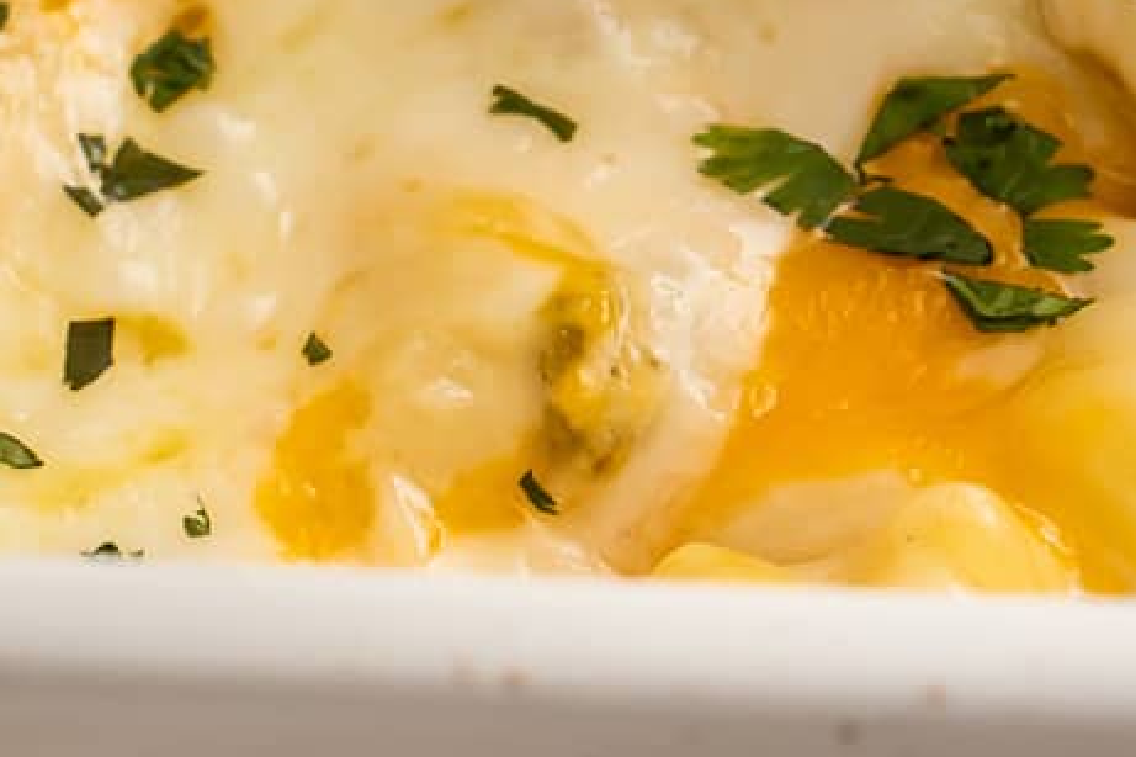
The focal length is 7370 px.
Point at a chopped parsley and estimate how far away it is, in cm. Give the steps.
Location: (915, 215)
Edges: (698, 139), (1105, 228)
Apparent size = sqrt((1105 - 698)^2 + (228 - 139)^2) = 417 px
Physical size ≈ 2.2 cm
Depth = focal length * physical size / apparent size = 7370 * 2.2 / 417 = 38.9 cm
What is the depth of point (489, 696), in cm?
34.0
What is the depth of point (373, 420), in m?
0.378
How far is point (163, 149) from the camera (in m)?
0.388
